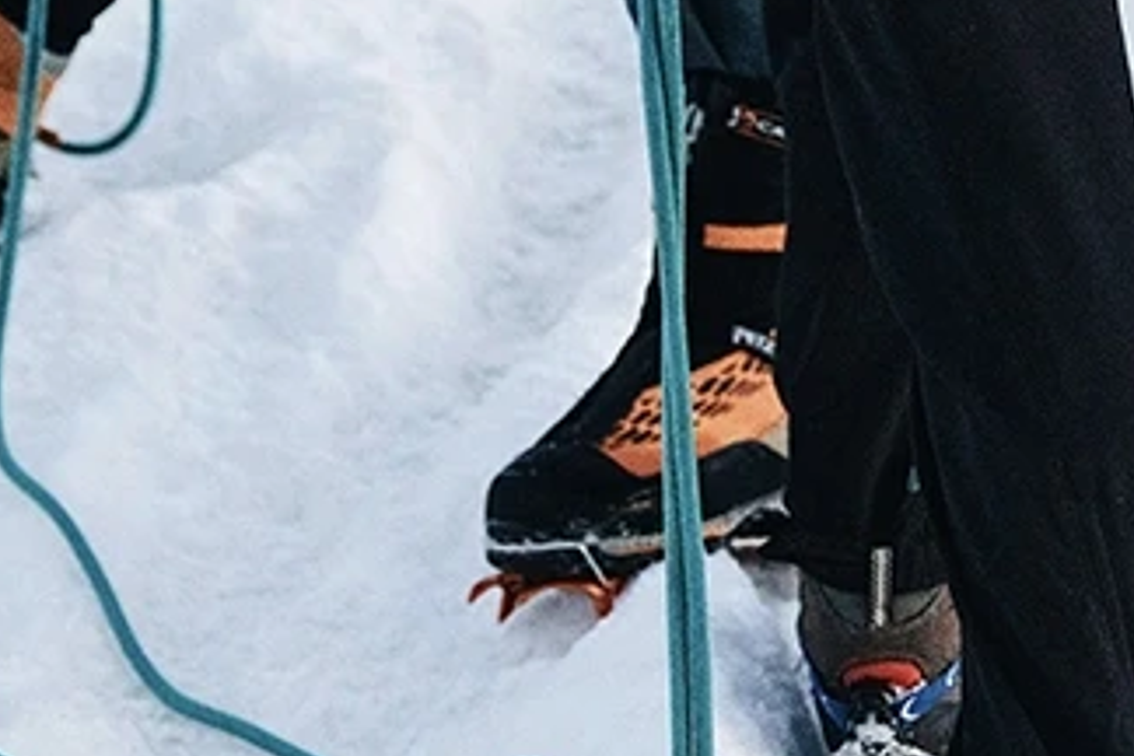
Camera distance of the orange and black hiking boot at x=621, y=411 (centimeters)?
Around 264.4 centimeters.
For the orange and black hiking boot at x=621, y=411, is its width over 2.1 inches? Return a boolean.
True
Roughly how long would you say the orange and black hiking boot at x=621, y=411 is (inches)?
Around 13.0 inches.
